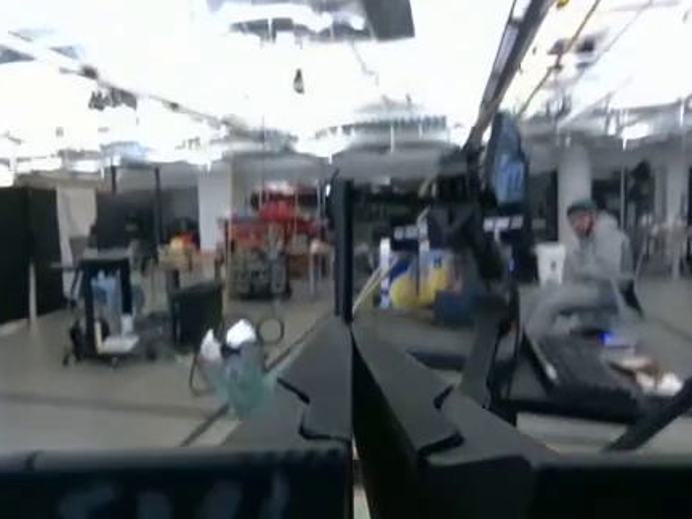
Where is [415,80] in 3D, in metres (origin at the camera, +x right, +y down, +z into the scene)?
(0.538, -1.405, 4.103)

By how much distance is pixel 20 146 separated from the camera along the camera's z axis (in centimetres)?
395.4

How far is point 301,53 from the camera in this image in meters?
3.813

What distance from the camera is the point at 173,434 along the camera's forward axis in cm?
251.0

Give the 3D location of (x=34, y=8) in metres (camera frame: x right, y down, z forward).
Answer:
(-2.041, -1.643, 3.200)

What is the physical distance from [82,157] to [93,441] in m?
2.572

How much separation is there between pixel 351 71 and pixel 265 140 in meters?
0.868

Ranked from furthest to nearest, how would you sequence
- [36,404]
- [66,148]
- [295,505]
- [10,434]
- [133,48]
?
[66,148], [133,48], [36,404], [10,434], [295,505]

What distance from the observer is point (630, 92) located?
3.880 m

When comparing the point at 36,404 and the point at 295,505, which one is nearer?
the point at 295,505

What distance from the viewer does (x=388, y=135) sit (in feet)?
13.793

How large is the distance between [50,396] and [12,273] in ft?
4.637

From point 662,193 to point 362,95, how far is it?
7.685 ft

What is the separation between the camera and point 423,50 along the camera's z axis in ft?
12.285

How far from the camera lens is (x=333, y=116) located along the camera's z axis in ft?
13.519

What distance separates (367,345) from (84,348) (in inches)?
154.93

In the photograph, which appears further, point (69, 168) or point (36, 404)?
point (69, 168)

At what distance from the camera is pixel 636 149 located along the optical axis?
394.1 centimetres

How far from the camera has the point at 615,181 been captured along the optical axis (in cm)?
399.0

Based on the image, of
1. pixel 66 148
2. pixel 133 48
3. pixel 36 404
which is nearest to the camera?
pixel 36 404

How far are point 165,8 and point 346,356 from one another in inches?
147.71

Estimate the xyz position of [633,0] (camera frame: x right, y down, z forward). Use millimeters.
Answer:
(1848, -1673, 3446)

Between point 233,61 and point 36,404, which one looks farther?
point 233,61
